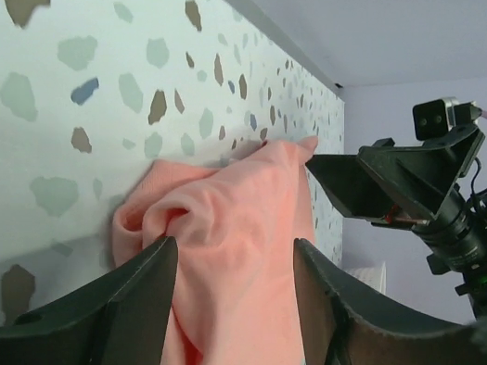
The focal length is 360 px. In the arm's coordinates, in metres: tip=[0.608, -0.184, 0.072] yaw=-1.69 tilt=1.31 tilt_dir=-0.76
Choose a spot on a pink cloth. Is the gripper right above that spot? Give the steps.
Pink cloth: pixel (236, 217)
Where the gripper would land: (139, 237)
Offset right in the picture ~ 0.034 m
Offset up in the picture ~ 0.009 m
Picture right, in the arm's axes = (cos(yaw), sin(yaw)) = (cos(-1.69), sin(-1.69)) = (-0.119, -0.993)
Picture up, in the arm's axes = (-sin(yaw), cos(yaw)) = (0.993, -0.119)
Move = offset right * picture right + offset up * picture up = 0.034 * (-0.119, -0.993) + 0.009 * (0.993, -0.119) = (0.005, -0.035) m
New position = tip + move = (0.608, -0.184) + (0.005, -0.035) = (0.613, -0.219) m
Length of the move = sqrt(0.005**2 + (-0.035)**2) = 0.035 m
Lined up (within 0.02 m)? 0.035 >= 0.02, so no
